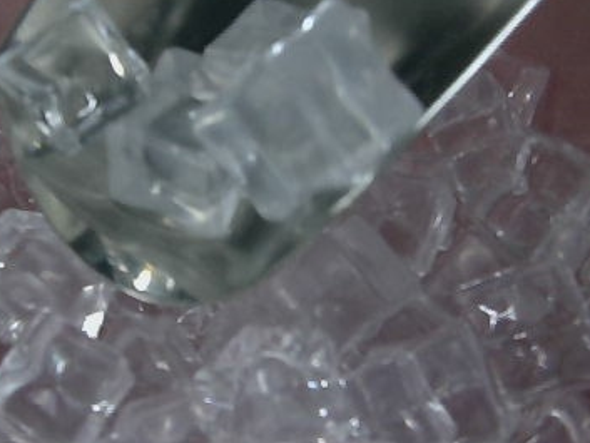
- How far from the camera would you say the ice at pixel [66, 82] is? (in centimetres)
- It's roughly 14.2 centimetres from the lens.
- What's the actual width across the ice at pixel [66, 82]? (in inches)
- I'd estimate 1.0 inches.
